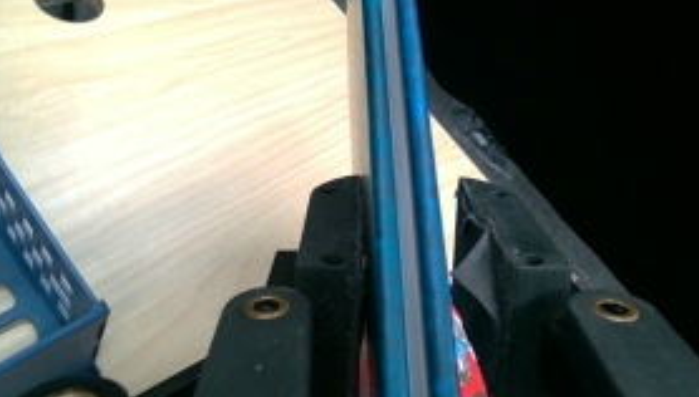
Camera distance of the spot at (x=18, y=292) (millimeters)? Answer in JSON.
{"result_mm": 308}
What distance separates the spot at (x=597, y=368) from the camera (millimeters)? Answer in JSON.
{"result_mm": 62}
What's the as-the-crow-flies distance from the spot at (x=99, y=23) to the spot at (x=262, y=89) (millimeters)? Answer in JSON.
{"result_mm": 135}
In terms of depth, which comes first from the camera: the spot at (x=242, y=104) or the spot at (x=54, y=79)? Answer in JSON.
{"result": "spot at (x=54, y=79)"}
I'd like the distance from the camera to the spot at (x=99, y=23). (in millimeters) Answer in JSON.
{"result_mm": 430}
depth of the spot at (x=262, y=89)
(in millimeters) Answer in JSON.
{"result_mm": 468}
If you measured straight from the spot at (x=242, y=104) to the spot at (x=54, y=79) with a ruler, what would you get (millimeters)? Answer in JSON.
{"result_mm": 136}
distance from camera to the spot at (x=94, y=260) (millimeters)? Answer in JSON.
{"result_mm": 338}
